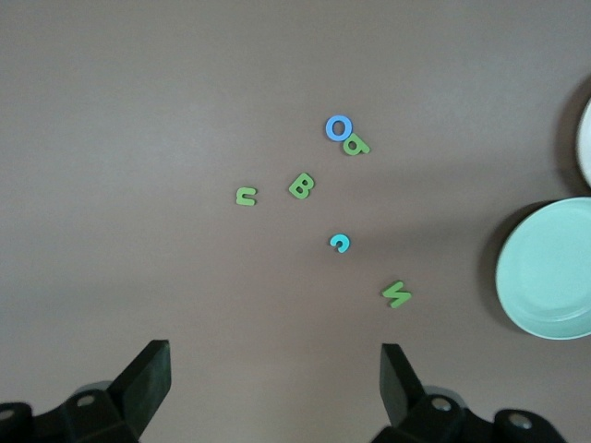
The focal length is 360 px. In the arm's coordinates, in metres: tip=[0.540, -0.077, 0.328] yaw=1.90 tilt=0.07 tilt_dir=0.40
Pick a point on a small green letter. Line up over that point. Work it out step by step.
Small green letter: pixel (300, 188)
Where the gripper would land: (289, 233)
Error right in the image ≈ 0.015 m
Error up in the image ≈ 0.060 m
Image right, in the arm's axes = (cos(yaw), sin(yaw)) = (cos(1.90), sin(1.90)) = (-0.323, 0.946)
Image up, in the arm's axes = (-sin(yaw), cos(yaw)) = (-0.946, -0.323)
Move = error right · image right + error up · image up = 0.015 · (-0.323, 0.946) + 0.060 · (-0.946, -0.323) = (-0.062, -0.005) m
Goal = tip + move = (0.540, -0.077) + (-0.062, -0.005) = (0.478, -0.082) m
Length of the move = √((-0.062)² + (-0.005)²) = 0.062 m
Lined up before the move (within 0.02 m)? 0.062 ≥ 0.02, so no
